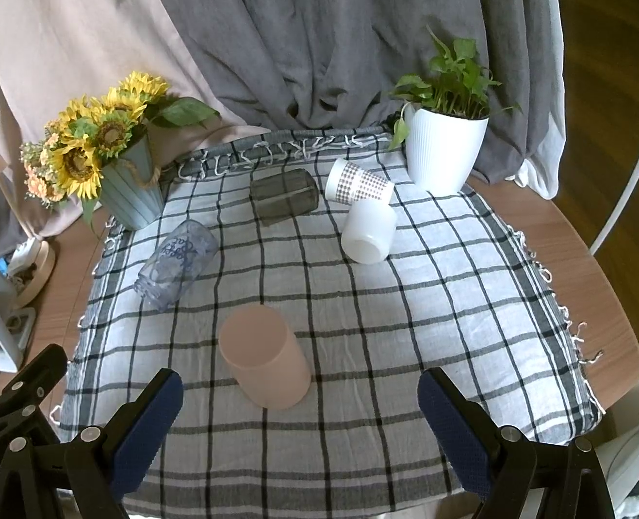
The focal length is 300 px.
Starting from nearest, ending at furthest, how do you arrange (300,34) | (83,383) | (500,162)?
1. (83,383)
2. (300,34)
3. (500,162)

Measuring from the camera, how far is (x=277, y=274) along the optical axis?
1.286 feet

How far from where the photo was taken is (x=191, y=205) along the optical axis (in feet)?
1.676

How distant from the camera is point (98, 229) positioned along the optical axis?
52.1cm

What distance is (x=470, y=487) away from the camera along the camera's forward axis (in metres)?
0.059

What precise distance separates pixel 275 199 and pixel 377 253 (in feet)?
0.553

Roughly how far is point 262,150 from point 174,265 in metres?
0.323

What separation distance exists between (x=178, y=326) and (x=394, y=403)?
278 millimetres

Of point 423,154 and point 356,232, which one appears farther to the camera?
point 423,154

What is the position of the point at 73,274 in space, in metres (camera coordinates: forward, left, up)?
(0.439, 0.479, -0.017)

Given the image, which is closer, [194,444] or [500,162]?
[194,444]

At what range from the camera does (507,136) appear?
44.0 cm

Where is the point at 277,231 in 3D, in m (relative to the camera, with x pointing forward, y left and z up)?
(0.447, 0.062, 0.043)

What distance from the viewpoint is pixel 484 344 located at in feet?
0.998

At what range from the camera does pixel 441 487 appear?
0.208m

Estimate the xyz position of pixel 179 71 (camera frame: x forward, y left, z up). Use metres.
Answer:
(0.424, 0.245, 0.354)

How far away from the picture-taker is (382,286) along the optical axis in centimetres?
37.0

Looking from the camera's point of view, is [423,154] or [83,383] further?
[423,154]

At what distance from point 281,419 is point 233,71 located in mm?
547

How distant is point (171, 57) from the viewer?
0.402m

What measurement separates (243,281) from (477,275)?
319 millimetres

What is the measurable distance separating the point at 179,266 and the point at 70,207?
1.666 feet

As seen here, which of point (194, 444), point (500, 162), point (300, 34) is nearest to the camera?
point (194, 444)
